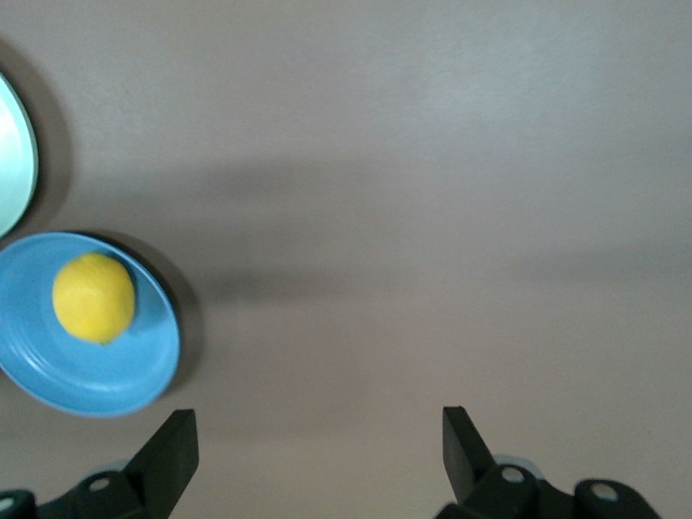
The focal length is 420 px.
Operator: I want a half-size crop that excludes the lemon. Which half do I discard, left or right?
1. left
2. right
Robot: 1. left
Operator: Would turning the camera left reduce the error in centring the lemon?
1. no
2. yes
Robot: 2. yes
